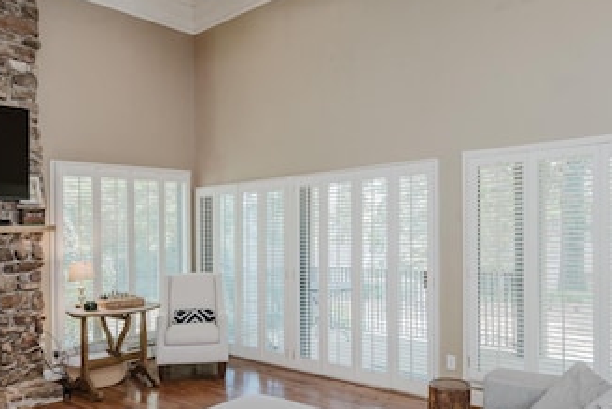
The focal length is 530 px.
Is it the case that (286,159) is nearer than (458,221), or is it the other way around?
(458,221)

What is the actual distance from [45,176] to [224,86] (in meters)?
2.31

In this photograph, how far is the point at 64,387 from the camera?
461 cm

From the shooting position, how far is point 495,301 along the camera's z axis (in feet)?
13.7

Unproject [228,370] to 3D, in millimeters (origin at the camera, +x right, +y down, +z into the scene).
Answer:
(-832, 1779, 5428)

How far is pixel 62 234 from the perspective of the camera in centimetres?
510

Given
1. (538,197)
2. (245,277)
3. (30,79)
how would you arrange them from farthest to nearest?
1. (245,277)
2. (30,79)
3. (538,197)

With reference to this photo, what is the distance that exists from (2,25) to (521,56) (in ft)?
14.4

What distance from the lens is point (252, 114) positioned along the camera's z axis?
607 cm

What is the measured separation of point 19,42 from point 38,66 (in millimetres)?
304

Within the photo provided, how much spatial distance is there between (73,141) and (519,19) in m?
4.17

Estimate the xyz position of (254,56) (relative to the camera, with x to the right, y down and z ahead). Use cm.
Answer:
(-59, -160, 608)

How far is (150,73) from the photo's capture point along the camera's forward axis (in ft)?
20.3

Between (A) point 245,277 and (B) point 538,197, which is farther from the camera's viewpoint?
(A) point 245,277

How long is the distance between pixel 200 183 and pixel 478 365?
12.7 feet

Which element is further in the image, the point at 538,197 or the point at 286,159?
the point at 286,159

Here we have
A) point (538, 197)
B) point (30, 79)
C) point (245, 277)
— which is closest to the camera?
point (538, 197)

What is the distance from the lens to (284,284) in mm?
5559

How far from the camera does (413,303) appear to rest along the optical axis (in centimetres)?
463

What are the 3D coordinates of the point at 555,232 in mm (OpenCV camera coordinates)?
(1783, 225, 3957)

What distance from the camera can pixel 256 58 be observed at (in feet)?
19.9

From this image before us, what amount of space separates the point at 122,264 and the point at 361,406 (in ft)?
9.69

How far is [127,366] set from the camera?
5328 millimetres
